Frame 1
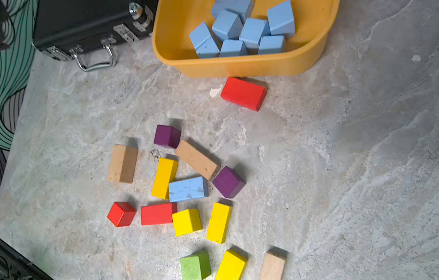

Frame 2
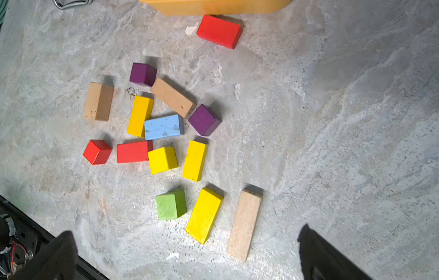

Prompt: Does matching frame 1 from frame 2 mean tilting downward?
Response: No

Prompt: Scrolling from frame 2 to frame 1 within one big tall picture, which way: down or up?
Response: Up

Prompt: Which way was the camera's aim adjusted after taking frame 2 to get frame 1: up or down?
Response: Up

